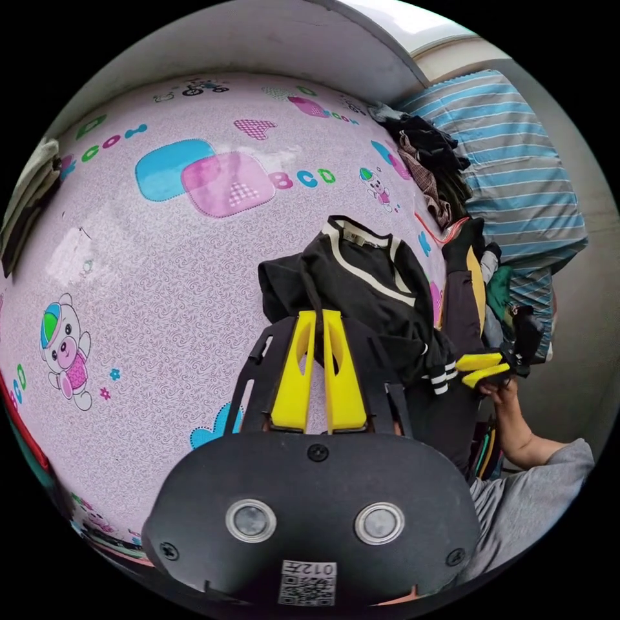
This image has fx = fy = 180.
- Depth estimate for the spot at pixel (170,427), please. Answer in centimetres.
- 18.1 cm.
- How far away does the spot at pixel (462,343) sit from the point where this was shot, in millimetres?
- 452 mm.
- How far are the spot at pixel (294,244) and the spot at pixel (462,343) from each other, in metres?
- 0.567 m.
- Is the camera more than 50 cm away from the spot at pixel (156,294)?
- No.
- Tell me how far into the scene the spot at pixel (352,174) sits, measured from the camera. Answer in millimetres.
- 421 mm.
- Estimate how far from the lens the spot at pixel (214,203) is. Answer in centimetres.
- 24.1 cm.
